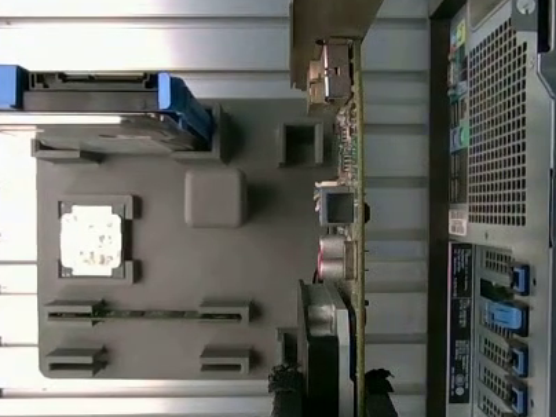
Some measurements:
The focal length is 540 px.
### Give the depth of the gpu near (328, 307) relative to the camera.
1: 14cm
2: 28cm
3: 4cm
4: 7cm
1: 14cm

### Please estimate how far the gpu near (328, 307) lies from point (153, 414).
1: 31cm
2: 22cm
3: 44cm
1: 31cm

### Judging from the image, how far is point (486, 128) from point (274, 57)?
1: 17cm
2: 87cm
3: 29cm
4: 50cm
1: 17cm

